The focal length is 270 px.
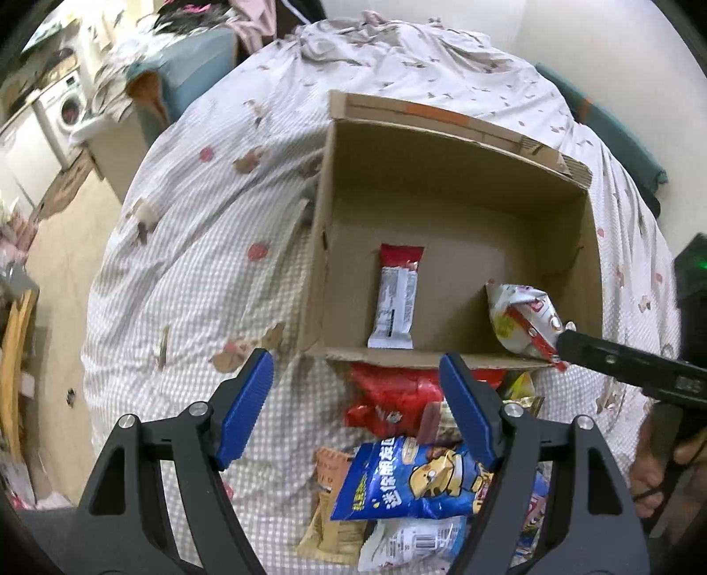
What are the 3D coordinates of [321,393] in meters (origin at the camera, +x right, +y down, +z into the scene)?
(-0.028, 0.093, 0.218)

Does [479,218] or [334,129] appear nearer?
[334,129]

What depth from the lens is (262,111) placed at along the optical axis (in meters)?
0.391

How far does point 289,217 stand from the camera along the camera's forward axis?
1.005 feet

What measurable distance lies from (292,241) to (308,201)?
0.060 meters

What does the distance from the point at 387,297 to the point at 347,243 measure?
70mm

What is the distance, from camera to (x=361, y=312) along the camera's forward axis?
0.260 metres

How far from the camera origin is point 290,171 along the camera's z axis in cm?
34.1

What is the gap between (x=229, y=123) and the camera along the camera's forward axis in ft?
1.090

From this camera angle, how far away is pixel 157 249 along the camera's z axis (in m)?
0.259

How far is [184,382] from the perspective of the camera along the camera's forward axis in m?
0.204

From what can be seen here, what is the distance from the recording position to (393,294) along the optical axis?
0.256m

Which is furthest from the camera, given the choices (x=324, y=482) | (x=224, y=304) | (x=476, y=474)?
(x=224, y=304)

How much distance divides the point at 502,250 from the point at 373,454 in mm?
259

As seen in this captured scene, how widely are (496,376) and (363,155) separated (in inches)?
8.53

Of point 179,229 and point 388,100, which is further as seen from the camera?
point 388,100

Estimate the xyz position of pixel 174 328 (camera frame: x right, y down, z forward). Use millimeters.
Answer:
(-182, 46, 228)

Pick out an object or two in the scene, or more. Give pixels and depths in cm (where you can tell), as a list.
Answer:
- red-and-white bar packet (396, 301): 25.5 cm
- open cardboard box (460, 186): 26.3 cm
- blue bag (411, 482): 13.4 cm
- washing machine (71, 106)
- red bag (393, 398): 16.5 cm
